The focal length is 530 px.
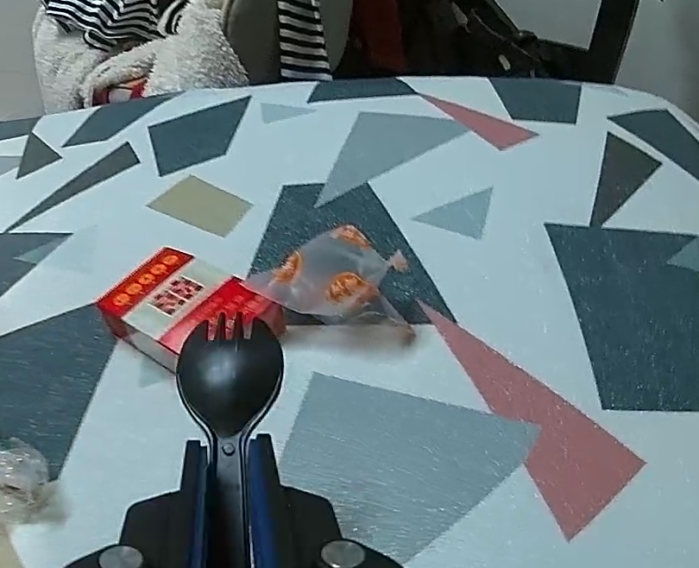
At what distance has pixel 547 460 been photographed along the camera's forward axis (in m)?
0.205

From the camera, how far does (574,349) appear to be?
0.816ft

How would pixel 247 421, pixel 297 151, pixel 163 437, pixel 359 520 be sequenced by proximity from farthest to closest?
pixel 297 151 > pixel 163 437 > pixel 359 520 > pixel 247 421

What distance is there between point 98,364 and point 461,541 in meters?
0.204

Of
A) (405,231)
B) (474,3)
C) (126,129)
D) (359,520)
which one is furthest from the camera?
(474,3)

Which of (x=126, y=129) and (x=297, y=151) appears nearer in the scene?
(x=297, y=151)

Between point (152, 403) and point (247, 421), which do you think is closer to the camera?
point (247, 421)

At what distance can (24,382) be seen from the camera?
0.253 metres

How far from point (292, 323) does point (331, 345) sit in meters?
0.027

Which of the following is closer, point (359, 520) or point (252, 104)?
point (359, 520)

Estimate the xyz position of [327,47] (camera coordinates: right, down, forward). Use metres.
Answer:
(-0.019, -0.375, 0.790)

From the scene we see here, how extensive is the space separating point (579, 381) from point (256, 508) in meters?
0.191

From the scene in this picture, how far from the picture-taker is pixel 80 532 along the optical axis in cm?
18.7

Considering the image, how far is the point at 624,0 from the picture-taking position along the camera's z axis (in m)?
0.713

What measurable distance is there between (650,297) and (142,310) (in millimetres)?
281

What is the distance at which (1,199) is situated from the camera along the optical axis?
42.5 cm

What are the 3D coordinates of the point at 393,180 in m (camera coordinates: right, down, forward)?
(0.033, -0.073, 0.375)

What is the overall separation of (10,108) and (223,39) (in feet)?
2.240

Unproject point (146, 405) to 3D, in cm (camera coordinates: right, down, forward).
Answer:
(-9.8, 5.9, 23.9)

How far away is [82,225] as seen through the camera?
36.8cm

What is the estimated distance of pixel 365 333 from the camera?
0.874 ft

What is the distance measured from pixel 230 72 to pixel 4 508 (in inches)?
24.00

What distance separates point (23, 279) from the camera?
32.5 centimetres
